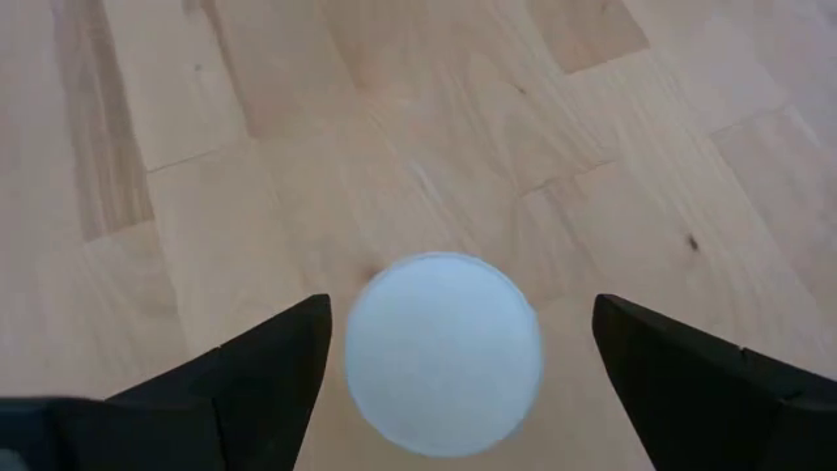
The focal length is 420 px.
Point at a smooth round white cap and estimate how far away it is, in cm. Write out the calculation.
Pixel: (442, 335)
Edge pixels: (345, 354), (540, 354)
Apparent span = 540 - 345 = 195 px
Physical span ≈ 4.3 cm
Depth = focal length · physical span / apparent span = 420 · 4.3 / 195 = 9.3 cm
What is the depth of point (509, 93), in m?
0.192
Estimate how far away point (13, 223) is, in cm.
16.2
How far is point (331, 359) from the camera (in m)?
0.154
